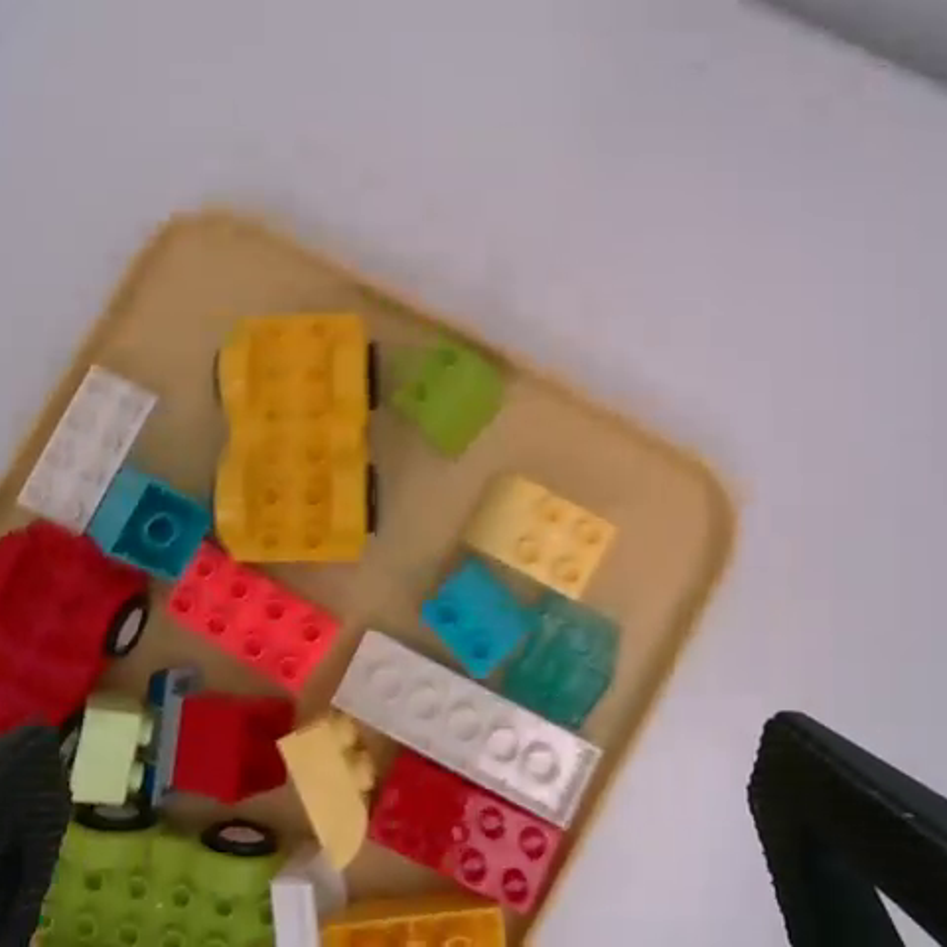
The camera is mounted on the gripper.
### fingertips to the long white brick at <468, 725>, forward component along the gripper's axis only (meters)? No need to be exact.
around 0.15 meters

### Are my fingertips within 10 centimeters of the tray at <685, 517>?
no

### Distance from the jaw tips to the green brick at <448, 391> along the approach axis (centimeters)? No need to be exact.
around 21 centimeters

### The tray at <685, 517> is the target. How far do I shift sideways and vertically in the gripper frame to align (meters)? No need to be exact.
right 0.11 meters, down 0.08 meters

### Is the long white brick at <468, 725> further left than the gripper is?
no

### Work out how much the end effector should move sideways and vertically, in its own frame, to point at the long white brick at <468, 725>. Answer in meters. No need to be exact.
right 0.02 meters, down 0.14 meters

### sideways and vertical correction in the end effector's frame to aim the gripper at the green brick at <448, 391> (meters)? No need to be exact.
right 0.02 meters, down 0.03 meters

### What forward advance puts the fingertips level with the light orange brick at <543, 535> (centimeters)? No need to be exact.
around 19 centimeters

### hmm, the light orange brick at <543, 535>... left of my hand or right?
right

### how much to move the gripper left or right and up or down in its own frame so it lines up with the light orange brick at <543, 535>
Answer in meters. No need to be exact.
right 0.05 meters, down 0.08 meters

